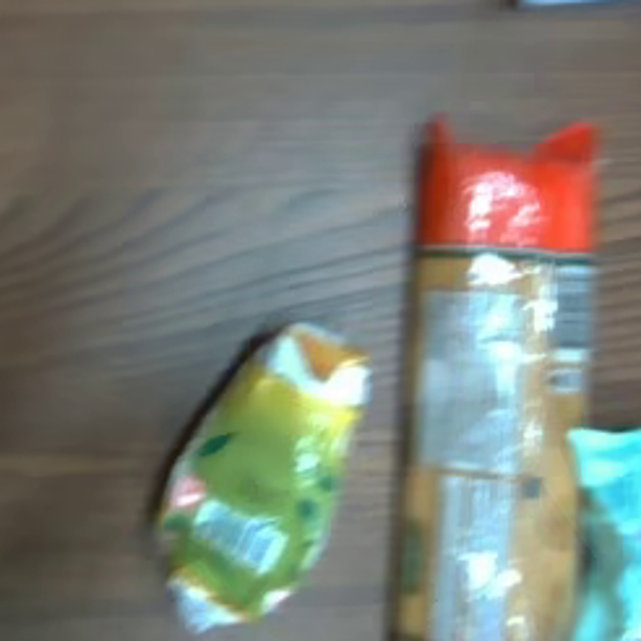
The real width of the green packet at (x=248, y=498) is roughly 0.071 m.
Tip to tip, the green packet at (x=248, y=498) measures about 0.133 m.
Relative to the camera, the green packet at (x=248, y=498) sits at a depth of 0.368 m.
